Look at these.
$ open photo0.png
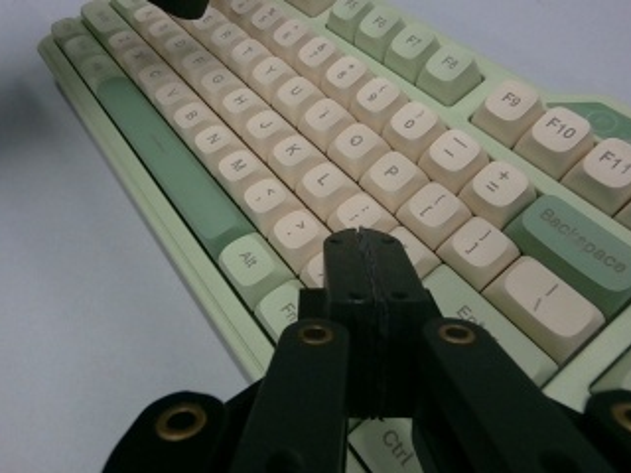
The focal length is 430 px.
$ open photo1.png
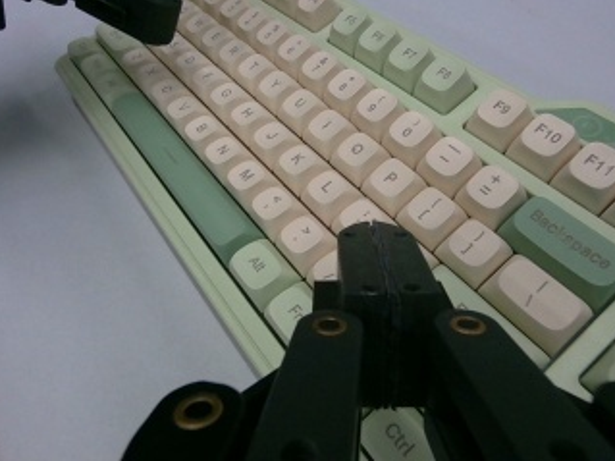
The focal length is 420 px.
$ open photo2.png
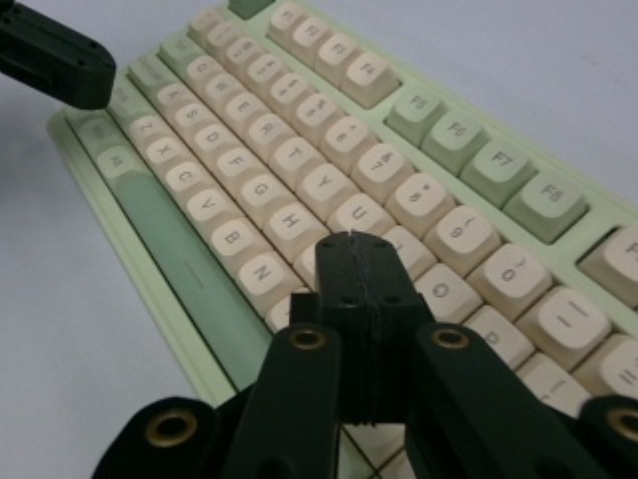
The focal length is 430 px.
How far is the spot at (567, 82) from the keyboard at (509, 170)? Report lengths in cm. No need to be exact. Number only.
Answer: 10
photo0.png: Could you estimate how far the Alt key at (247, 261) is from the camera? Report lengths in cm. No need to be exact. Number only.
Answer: 14
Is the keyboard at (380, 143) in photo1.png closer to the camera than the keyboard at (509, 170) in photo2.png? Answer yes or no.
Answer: No
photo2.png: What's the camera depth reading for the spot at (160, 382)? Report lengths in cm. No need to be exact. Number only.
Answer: 16
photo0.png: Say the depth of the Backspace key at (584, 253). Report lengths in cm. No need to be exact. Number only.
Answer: 12
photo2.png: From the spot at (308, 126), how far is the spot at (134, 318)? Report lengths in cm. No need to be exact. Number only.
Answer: 10
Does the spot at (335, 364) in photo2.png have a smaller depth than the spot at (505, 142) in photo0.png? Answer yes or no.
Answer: Yes
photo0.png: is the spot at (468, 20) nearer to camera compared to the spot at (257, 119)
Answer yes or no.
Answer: No
